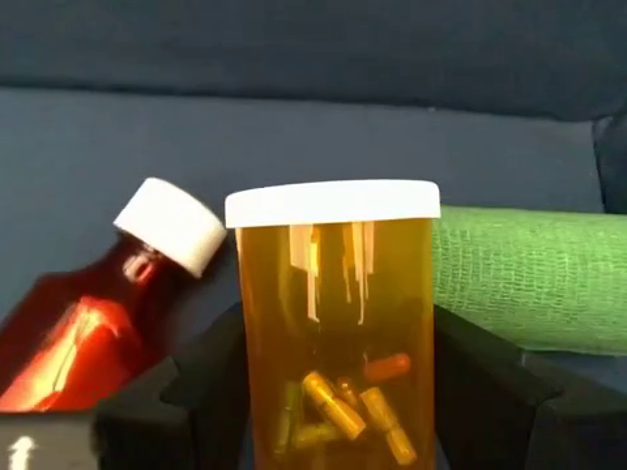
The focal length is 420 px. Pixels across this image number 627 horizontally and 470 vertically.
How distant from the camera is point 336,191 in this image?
7.6 cm

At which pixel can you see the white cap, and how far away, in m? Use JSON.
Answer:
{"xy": [331, 203], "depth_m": 0.076}

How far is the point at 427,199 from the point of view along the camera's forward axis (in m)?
0.083

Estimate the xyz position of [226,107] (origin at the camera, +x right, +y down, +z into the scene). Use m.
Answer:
(-0.030, -0.044, 0.145)

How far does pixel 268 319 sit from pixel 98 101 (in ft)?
0.349

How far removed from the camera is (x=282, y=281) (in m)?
0.079

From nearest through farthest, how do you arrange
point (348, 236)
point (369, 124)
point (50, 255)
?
1. point (348, 236)
2. point (50, 255)
3. point (369, 124)

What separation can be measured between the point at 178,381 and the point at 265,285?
0.081ft

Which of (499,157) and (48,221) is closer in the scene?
(48,221)

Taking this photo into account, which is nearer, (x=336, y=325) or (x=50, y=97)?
(x=336, y=325)

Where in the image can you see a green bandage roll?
(566, 281)

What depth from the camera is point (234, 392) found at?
3.12 inches

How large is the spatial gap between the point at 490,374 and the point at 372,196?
0.116 ft

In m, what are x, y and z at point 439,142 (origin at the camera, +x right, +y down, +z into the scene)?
(0.044, -0.032, 0.152)

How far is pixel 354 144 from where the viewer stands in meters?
0.148

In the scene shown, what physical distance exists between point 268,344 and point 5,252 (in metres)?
0.096

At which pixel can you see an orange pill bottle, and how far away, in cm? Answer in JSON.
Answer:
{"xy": [335, 328], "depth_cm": 7.9}

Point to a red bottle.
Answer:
(76,342)

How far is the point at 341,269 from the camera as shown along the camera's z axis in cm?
7.7

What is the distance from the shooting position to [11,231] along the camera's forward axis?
0.125 meters

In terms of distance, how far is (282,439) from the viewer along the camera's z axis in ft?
0.266
